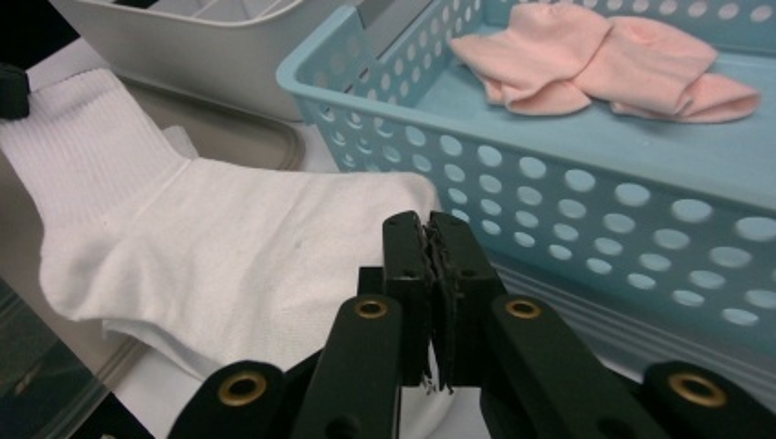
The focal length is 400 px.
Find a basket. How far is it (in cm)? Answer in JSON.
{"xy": [617, 203], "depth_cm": 12.3}
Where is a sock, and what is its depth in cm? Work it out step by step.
Location: (524, 59)
Endpoints: (460, 59), (588, 59)
Span in the image = 588 - 460 = 128 px
True span ~ 7.7 cm
Distance = focal length * true span / span in the image = 400 * 7.7 / 128 = 24.1 cm
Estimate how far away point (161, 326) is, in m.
0.166
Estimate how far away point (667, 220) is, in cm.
11.7
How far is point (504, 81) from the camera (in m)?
0.242
